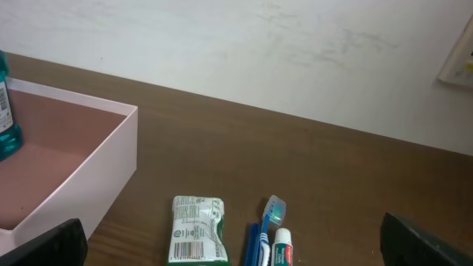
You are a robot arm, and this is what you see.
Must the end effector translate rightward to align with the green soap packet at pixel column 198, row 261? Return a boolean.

false

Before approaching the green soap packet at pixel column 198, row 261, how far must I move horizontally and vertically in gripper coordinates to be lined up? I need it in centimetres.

left by 2.0cm; down by 13.0cm

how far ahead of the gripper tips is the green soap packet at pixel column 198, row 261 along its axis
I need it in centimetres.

10.1cm

